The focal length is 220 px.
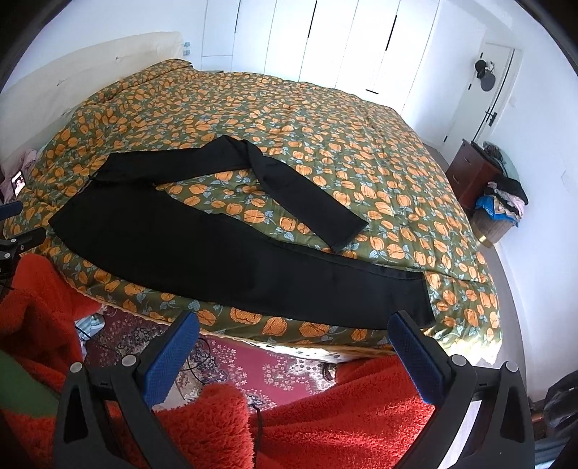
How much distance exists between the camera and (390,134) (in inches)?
36.86

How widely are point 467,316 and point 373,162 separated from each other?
567 millimetres

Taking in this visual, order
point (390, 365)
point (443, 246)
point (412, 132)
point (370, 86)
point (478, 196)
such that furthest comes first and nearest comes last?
1. point (370, 86)
2. point (478, 196)
3. point (412, 132)
4. point (443, 246)
5. point (390, 365)

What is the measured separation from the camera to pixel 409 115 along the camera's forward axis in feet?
6.872

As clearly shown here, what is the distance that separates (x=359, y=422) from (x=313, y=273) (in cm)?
23.9

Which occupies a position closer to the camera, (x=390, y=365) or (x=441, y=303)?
(x=390, y=365)

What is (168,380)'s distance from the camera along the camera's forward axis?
0.230ft

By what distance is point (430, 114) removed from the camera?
6.631ft

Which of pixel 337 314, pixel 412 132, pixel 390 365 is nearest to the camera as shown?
pixel 390 365

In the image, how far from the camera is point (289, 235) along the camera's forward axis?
42.9 cm

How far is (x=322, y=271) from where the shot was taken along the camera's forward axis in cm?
37.0

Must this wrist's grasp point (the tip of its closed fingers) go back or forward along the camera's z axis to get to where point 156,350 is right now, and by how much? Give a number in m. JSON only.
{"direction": "back", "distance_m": 0.059}

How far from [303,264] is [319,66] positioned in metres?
2.287

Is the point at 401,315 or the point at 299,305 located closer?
the point at 401,315

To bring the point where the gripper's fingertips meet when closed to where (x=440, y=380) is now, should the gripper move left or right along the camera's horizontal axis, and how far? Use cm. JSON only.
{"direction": "right", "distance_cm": 5.2}

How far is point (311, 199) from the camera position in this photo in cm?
50.3

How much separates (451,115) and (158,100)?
308.2cm

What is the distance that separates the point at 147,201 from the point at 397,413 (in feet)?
1.888

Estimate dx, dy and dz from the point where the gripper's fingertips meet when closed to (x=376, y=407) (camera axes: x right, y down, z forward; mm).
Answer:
(92, 142, 60)

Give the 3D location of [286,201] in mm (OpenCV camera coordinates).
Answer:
(-15, -102, 485)

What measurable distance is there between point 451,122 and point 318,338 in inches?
124.39

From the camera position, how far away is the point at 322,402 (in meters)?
0.222

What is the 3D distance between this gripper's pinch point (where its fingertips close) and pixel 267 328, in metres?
0.196

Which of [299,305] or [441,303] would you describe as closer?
[299,305]

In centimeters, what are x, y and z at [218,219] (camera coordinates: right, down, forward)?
(-14.3, -5.3, 40.4)

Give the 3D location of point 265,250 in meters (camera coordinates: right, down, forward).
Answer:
(-0.046, 0.005, 0.370)

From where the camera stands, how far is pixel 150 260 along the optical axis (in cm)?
33.6
